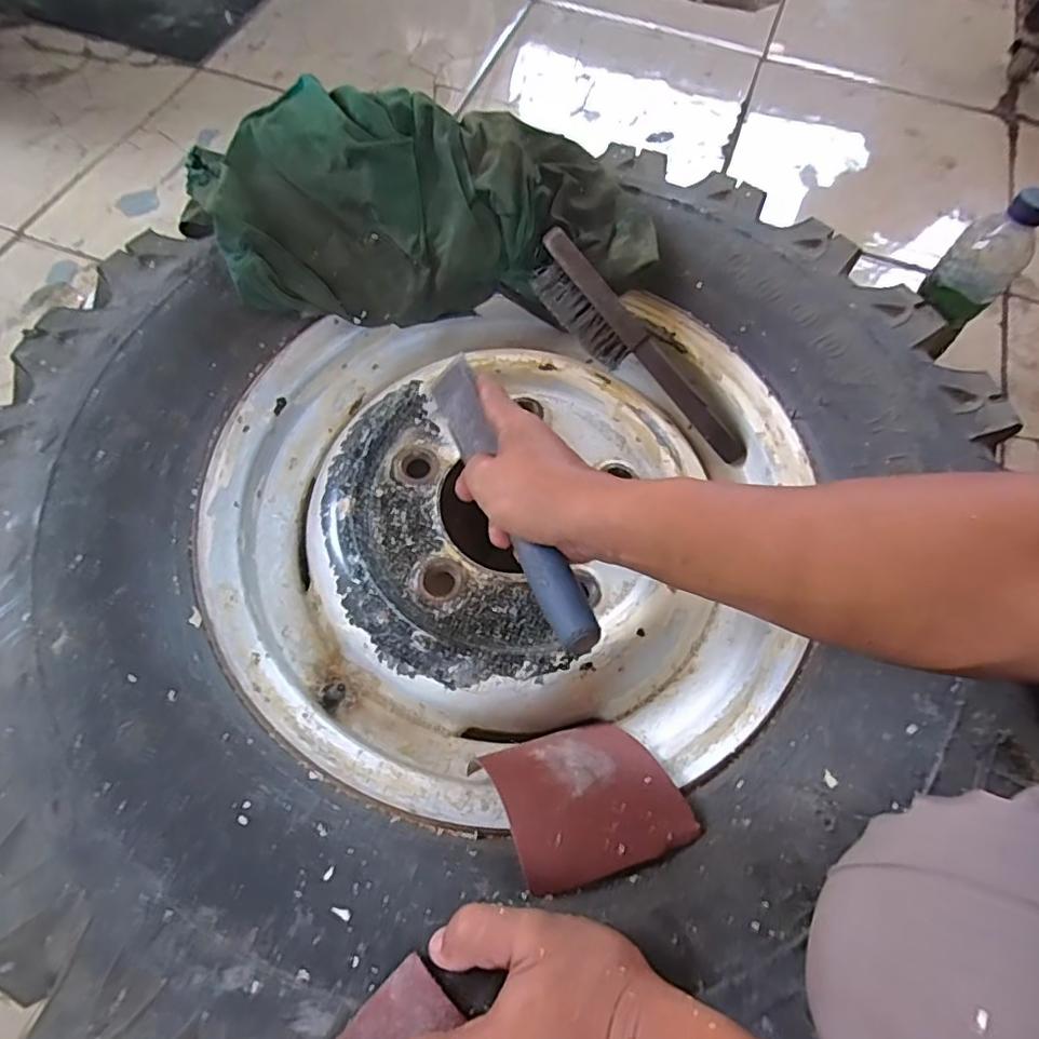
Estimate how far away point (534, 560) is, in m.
0.386
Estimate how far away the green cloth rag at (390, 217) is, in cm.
50.8
